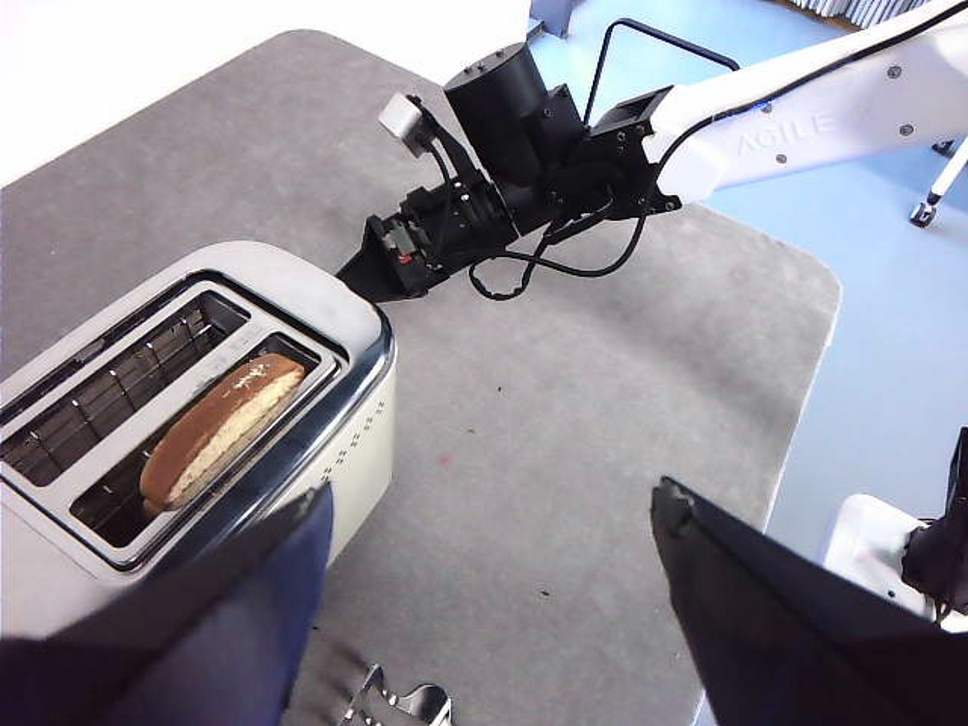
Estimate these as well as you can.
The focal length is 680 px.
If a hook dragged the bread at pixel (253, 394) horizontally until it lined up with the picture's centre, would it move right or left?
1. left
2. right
2
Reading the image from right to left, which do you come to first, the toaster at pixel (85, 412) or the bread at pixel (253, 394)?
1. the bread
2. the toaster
1
